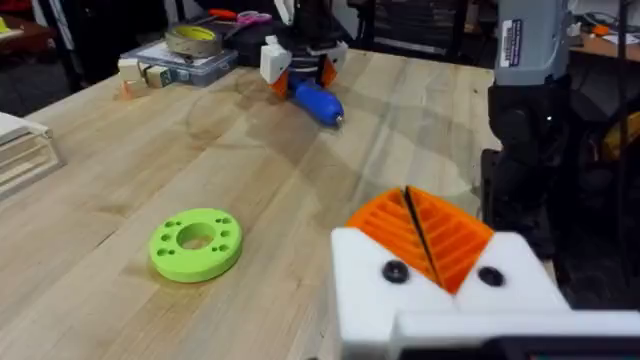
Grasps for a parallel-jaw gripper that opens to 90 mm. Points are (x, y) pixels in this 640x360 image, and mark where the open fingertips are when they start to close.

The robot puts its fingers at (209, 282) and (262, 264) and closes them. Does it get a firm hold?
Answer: No

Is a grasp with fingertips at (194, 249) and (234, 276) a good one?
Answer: Yes

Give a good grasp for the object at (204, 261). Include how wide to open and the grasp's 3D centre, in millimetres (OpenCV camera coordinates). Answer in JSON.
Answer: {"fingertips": [[193, 247], [253, 268]], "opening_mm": 68, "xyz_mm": [-94, 74, 362]}

